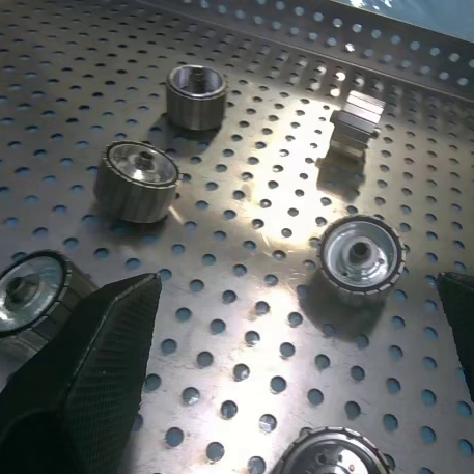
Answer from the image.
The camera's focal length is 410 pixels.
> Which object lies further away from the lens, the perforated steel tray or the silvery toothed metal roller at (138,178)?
perforated steel tray
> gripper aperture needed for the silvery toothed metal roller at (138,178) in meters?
0.034
